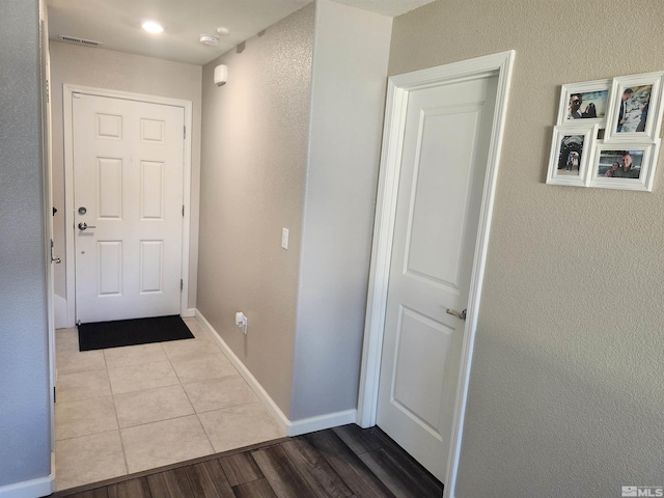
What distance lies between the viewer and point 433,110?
2.27 metres

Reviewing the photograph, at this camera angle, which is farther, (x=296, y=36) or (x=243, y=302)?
(x=243, y=302)

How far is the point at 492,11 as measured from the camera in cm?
185

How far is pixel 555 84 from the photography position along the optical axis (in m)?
1.61

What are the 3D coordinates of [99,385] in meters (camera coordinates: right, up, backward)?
(-1.54, -0.90, -3.03)

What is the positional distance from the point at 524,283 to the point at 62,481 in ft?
7.30

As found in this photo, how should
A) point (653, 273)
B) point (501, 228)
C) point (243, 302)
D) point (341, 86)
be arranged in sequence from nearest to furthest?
point (653, 273), point (501, 228), point (341, 86), point (243, 302)

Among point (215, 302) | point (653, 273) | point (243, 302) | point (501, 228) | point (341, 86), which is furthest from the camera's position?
point (215, 302)

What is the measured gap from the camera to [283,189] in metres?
2.60

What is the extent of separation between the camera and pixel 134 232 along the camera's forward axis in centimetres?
406

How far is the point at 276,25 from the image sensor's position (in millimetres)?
2676

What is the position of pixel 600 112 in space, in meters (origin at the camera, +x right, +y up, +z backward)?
(0.87, 0.44, -1.48)

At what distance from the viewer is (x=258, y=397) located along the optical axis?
2982 mm

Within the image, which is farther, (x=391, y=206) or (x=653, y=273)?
(x=391, y=206)

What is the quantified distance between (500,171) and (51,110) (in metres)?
3.44

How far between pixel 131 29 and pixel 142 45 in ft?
1.36

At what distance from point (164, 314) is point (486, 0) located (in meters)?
3.70

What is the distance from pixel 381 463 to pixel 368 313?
2.60 feet

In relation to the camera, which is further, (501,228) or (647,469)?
(501,228)

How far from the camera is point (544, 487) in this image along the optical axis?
166 centimetres

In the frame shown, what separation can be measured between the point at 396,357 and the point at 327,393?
1.55 ft

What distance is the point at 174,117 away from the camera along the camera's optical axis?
13.3 ft

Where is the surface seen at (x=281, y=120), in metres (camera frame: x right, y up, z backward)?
(-0.29, 0.73, -2.62)
